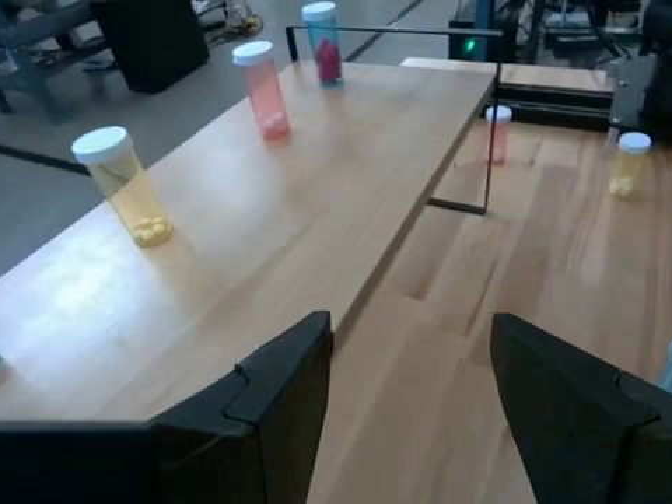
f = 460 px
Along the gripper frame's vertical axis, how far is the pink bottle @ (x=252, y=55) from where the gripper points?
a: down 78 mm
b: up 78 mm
b
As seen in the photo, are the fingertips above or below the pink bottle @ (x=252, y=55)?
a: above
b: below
b
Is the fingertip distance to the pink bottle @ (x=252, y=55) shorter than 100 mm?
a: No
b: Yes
a
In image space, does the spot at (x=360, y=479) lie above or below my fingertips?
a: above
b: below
b
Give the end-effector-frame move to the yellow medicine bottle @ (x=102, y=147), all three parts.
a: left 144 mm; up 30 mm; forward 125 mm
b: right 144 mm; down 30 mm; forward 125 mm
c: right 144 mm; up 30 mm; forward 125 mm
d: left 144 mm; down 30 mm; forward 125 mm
a
